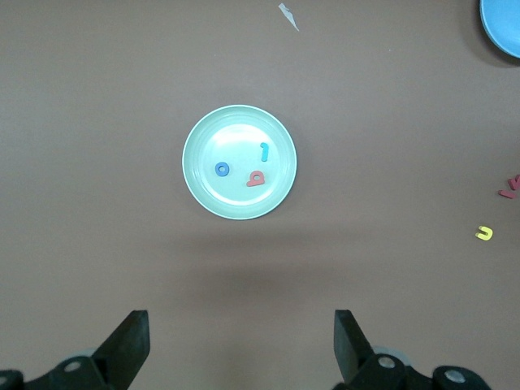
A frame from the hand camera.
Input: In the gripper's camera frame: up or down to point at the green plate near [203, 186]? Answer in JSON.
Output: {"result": "up"}
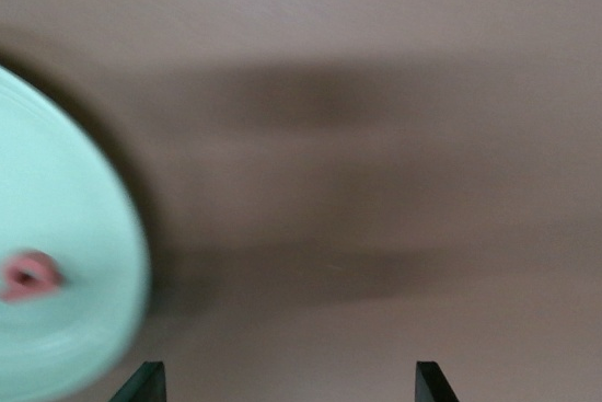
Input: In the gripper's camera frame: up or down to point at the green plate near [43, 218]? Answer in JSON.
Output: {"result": "up"}
